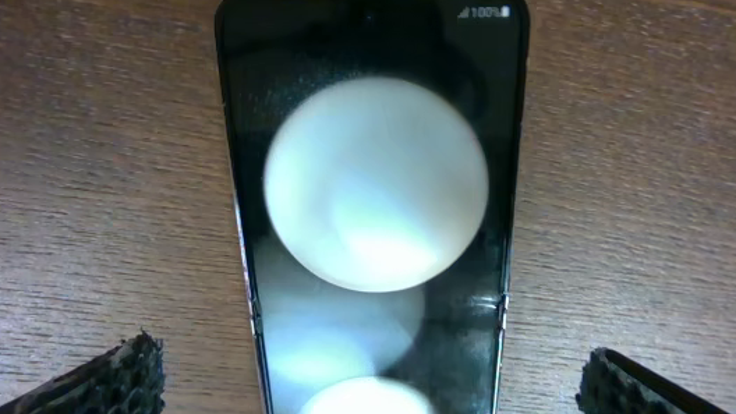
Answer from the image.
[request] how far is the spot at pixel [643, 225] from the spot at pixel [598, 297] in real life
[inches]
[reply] 1.0 in
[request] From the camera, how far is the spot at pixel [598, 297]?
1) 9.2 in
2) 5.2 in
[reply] 2)
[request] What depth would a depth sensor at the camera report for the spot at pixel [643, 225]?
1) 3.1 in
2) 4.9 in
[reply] 2)
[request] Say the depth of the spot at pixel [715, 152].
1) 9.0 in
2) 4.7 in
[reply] 2)
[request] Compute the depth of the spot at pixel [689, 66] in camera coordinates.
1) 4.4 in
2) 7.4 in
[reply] 1)
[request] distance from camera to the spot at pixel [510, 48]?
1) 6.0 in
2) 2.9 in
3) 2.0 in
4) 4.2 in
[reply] 4)
